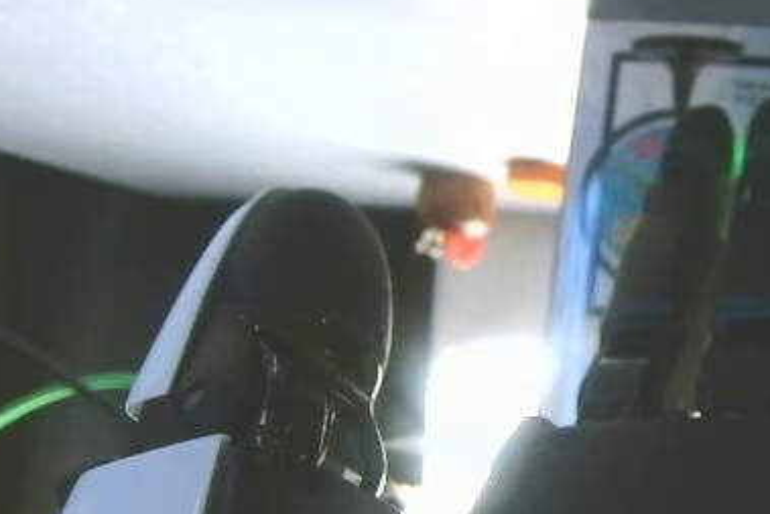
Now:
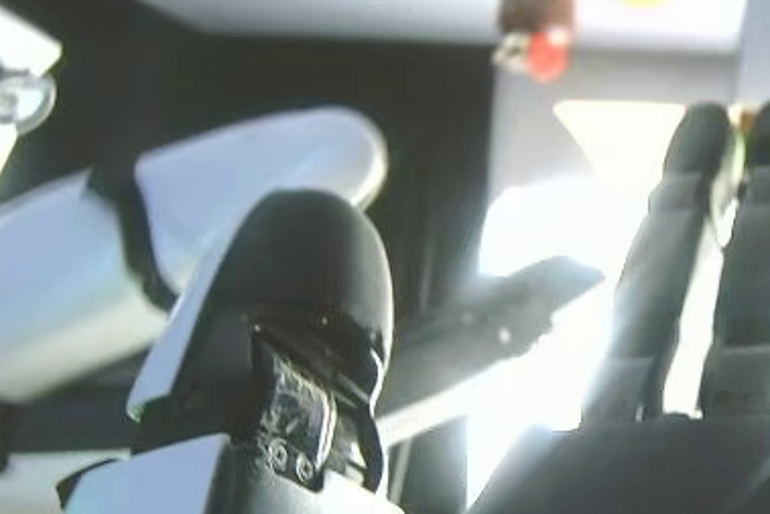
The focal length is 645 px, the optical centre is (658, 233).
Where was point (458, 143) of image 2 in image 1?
[401, 302]
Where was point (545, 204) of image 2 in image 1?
[486, 363]
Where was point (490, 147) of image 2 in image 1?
[432, 306]
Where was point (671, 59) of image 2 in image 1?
hidden
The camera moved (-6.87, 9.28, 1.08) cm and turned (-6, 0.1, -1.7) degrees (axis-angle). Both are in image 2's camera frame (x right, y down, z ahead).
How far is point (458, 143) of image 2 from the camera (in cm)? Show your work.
Same point in image 1: (401, 302)
Lens distortion: small
Without the rotation = (401, 302) rotated by (6, -0.1, 1.7) degrees = (400, 227)
Shift in y = 227 - 143 = 84 px
Pixels from centre = 227 - 233 = -6 px
Depth = (focal length · move down - pixels from centre · move ahead) / shift = (645 · 9.28 - (-6) · 1.08) / 84 = (5985.6 - (-6.48)) / 84 = 5992.08 / 84 = 71.3 cm
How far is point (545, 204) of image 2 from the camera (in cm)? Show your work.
Same point in image 1: (486, 363)
Lens distortion: small
Without the rotation = (486, 363) rotated by (6, -0.1, 1.7) degrees = (485, 289)
Shift in y = 289 - 204 = 85 px
Pixels from centre = 289 - 233 = 56 px
Depth = (focal length · move down - pixels from centre · move ahead) / shift = (645 · 9.28 - 56 · 1.08) / 85 = (5985.6 - 60.48) / 85 = 5925.12 / 85 = 69.7 cm
